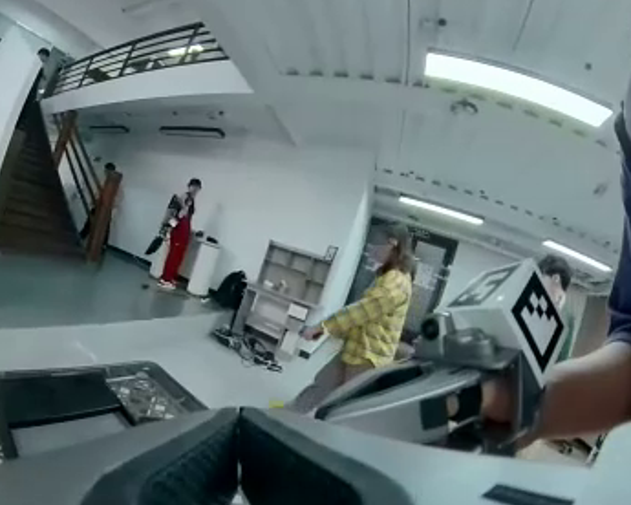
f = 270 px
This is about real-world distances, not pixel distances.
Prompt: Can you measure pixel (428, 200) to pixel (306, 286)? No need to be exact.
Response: 2.1 m.

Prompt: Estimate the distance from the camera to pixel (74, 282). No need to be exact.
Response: 1.8 m.

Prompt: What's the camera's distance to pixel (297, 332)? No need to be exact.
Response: 3.1 m.

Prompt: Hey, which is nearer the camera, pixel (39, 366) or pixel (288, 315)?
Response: Pixel (39, 366).

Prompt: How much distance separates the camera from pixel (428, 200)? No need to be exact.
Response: 3.9 m.

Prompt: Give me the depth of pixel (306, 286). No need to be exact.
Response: 3.5 m.

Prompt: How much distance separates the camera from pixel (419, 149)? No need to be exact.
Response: 3.3 m.

